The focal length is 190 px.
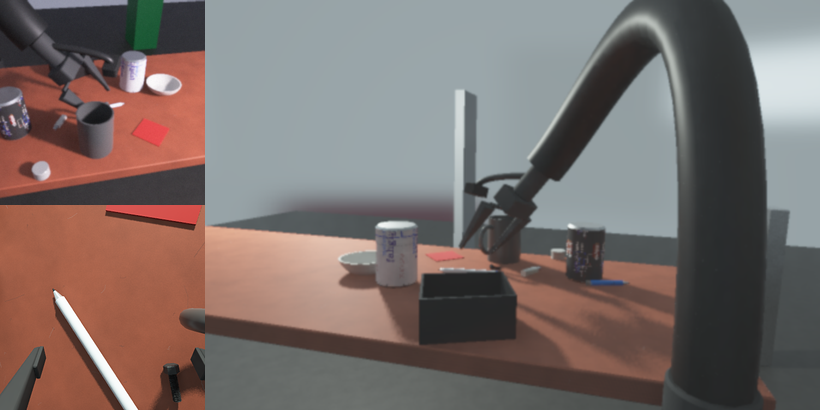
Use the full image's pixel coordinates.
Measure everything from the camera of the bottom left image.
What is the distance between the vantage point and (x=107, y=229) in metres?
0.157

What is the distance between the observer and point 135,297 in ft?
0.495

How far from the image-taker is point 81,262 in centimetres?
16.3

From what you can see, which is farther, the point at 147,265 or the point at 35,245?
the point at 35,245

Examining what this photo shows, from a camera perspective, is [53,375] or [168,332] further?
[53,375]

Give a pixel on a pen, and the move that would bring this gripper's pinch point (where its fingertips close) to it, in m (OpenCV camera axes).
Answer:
(94,353), offset (-0.016, 0.010, 0.039)

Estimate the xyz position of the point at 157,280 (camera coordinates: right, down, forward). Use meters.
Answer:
(0.042, -0.021, 0.147)

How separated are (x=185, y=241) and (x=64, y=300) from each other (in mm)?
103

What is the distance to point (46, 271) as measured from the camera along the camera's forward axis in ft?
0.563

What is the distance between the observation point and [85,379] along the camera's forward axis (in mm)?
161

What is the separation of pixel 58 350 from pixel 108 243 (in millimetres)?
101

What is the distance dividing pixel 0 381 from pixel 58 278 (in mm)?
115

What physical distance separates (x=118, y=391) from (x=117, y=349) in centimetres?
3.1

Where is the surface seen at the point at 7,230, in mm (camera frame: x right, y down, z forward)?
(-93, -74, 183)

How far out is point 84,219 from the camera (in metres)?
0.163

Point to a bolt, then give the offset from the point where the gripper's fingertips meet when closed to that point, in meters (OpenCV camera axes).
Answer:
(173, 380), offset (0.041, 0.025, 0.025)

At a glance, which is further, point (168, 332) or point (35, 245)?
point (35, 245)

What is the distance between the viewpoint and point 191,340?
0.140 meters

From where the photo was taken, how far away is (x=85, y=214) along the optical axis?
16.3 cm
